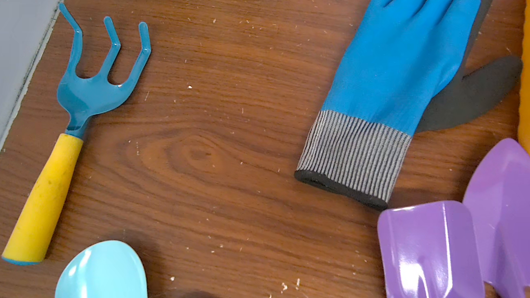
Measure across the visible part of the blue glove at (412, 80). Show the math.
Physical span ≈ 12.3 cm
Edges: (347, 49), (480, 114)
Apparent span = √((480 − 347)² + (114 − 49)²) = 148 px
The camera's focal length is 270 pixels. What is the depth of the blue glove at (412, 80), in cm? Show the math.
Distance = focal length × physical span / apparent span = 270 × 12.3 / 148 = 22.4 cm
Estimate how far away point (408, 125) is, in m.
0.212
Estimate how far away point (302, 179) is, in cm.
22.9
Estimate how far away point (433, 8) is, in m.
0.242
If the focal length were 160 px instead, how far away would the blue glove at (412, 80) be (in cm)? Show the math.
Distance = focal length × physical span / apparent span = 160 × 12.3 / 148 = 13.3 cm
